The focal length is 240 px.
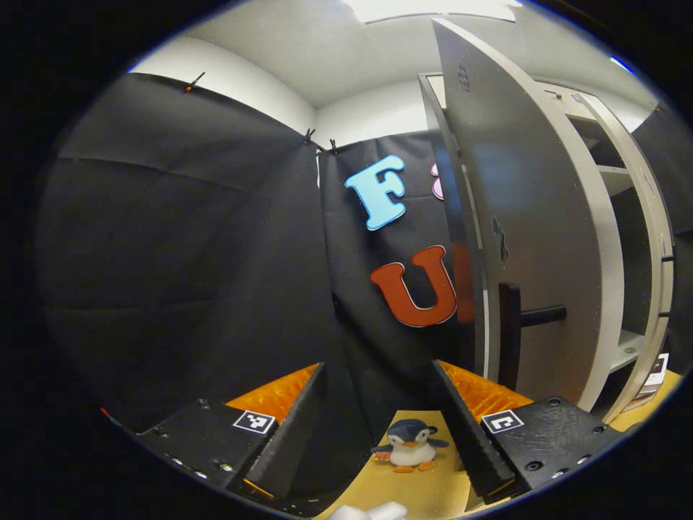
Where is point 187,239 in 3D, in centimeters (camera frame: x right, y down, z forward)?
(-38.6, -5.6, 46.1)

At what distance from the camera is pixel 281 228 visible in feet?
2.43

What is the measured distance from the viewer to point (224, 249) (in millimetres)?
555

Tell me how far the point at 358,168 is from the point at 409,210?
1.040 ft

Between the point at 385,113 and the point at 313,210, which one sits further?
the point at 385,113

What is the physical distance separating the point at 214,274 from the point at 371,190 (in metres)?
0.69

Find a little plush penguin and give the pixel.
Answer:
(411, 445)

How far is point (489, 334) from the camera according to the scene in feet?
0.88

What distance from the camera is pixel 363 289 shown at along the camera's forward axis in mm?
907

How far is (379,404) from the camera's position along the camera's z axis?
883 mm

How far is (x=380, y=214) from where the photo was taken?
0.91 metres

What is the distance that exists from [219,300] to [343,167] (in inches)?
31.03

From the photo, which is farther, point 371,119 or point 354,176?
point 371,119

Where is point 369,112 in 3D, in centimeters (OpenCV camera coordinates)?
(9.7, -104.2, 117.7)

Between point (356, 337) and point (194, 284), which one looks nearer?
point (194, 284)

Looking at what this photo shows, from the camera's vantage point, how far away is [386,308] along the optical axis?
2.893 feet

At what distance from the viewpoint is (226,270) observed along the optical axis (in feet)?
1.83

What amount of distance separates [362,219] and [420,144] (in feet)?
1.50
